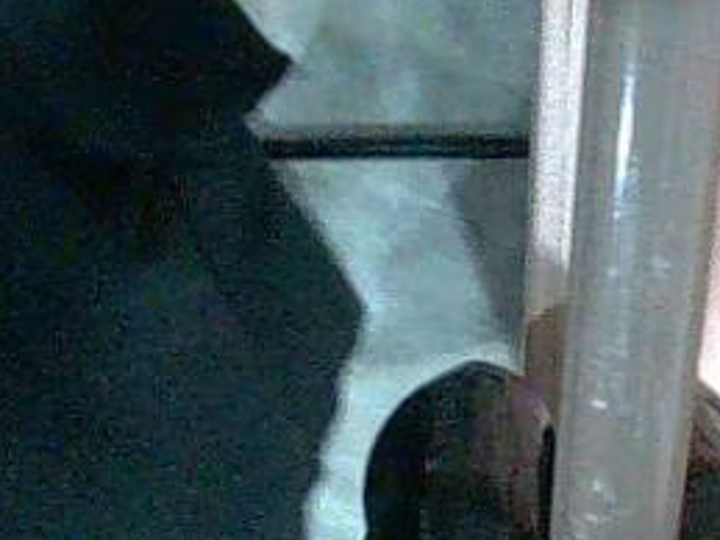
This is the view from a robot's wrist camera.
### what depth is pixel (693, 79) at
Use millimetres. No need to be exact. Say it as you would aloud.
Fifty-nine millimetres.

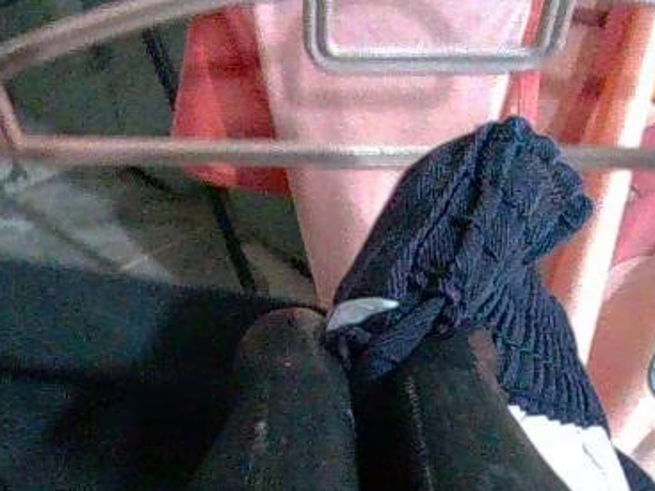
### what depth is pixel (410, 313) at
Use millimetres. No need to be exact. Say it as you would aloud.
Eighty millimetres.

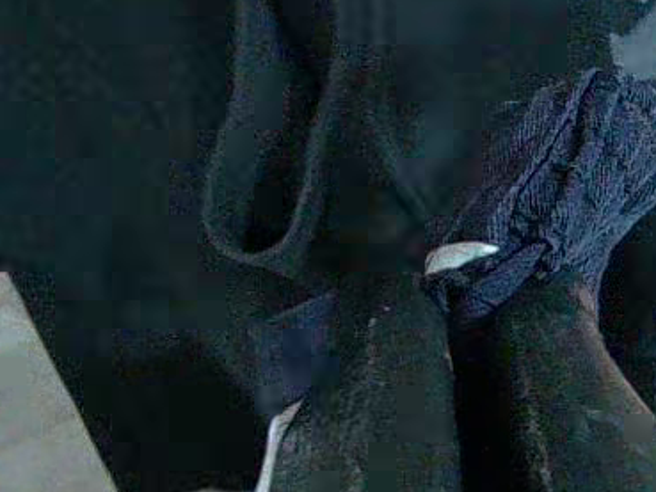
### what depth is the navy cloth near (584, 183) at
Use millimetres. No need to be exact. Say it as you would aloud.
Eighty-seven millimetres.

